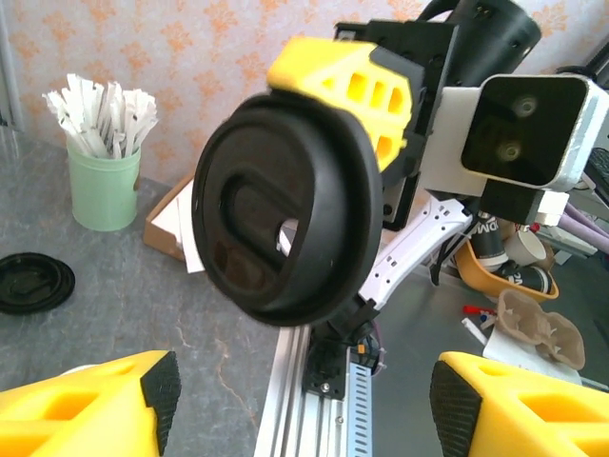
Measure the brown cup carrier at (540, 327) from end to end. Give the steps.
Real size ≈ 19.8 cm
Endpoints: (498, 303), (583, 353)
Apparent size = √((583 − 498)² + (353 − 303)²) = 99 px
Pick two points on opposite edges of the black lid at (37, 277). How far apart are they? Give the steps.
Real size ≈ 8.5 cm
Endpoints: (37, 253), (37, 311)
Apparent size = 311 − 253 = 58 px
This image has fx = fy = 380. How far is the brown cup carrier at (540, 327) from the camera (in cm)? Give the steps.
Depth = focal length × real size / apparent size = 380 × 19.8 / 99 = 76.0 cm
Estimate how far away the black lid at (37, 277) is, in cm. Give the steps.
Depth = focal length × real size / apparent size = 380 × 8.5 / 58 = 55.7 cm
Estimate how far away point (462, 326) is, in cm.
80.3
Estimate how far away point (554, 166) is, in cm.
14.4
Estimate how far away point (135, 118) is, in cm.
55.9
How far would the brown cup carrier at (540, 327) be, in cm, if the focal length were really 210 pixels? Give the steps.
Depth = focal length × real size / apparent size = 210 × 19.8 / 99 = 42.0 cm
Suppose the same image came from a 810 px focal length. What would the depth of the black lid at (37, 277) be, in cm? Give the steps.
Depth = focal length × real size / apparent size = 810 × 8.5 / 58 = 118.7 cm
